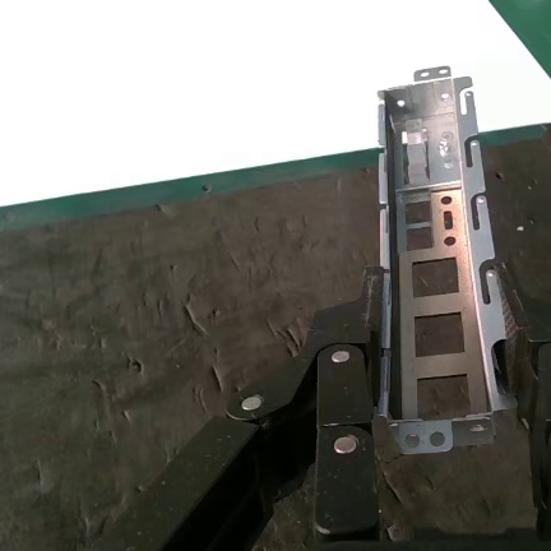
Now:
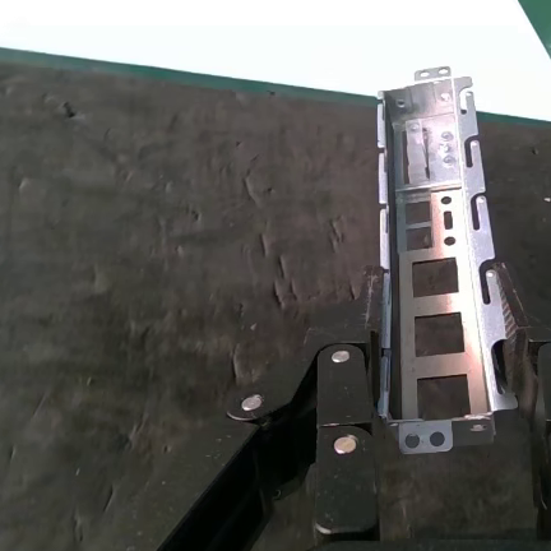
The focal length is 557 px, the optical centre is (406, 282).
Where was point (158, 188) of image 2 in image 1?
[93, 346]
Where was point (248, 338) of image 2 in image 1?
hidden
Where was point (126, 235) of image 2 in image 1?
[66, 413]
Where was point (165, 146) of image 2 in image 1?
[93, 294]
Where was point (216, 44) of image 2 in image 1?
[143, 132]
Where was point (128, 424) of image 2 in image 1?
out of view
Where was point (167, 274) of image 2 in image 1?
[117, 447]
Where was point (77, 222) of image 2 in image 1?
[10, 415]
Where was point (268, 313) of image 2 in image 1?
hidden
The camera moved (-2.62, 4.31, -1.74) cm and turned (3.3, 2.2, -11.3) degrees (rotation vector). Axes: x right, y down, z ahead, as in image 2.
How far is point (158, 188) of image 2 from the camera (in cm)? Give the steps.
Same point in image 1: (93, 346)
Lens distortion: small
Without the rotation = (93, 346) rotated by (-3.3, -2.2, 11.3) degrees = (53, 314)
Disparity in y = 314 - 188 = 126 px
Pixels from centre = 314 - 282 = 32 px
Depth = (focal length * move down - pixels from centre * move ahead) / disparity = (557 * 4.31 - 32 * (-1.74)) / 126 = (2400.67 - (-55.68)) / 126 = 2456.35 / 126 = 19.5 cm
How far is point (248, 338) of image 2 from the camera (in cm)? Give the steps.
Same point in image 1: hidden, so can't triangulate
Estimated depth ~ 18.0 cm
